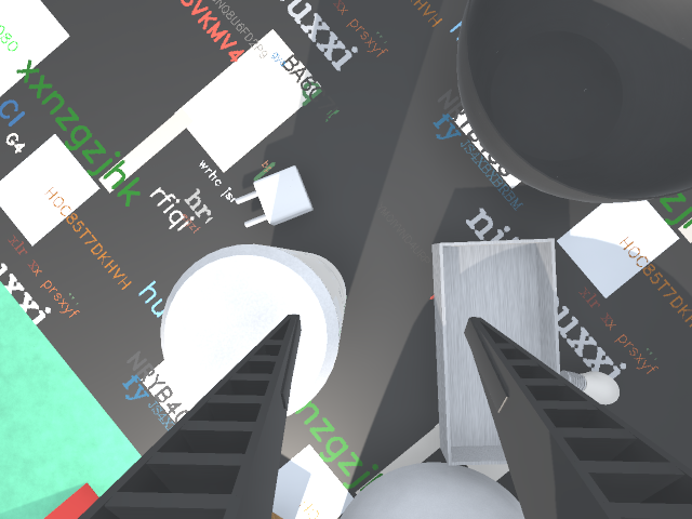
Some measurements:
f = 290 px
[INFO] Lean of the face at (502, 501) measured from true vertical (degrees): 7
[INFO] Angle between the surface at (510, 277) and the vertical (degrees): 90
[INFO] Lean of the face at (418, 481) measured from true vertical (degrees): 8
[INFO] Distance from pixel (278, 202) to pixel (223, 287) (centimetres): 12
